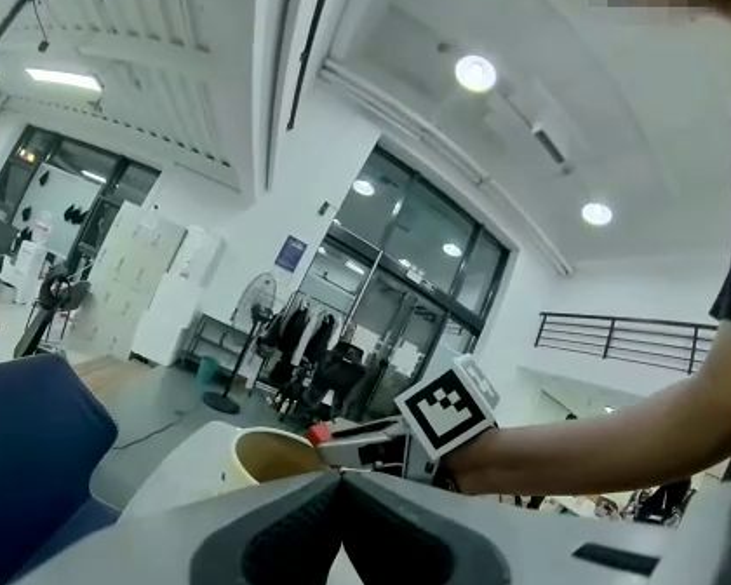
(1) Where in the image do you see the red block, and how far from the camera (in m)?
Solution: x=319, y=432, 0.29 m
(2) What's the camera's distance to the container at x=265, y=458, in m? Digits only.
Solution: 0.34
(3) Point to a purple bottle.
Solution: Not in the image
